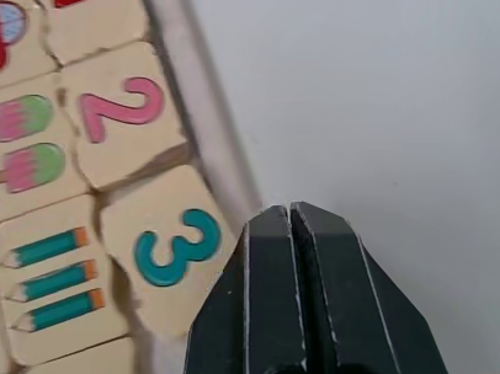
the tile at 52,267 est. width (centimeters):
2.9
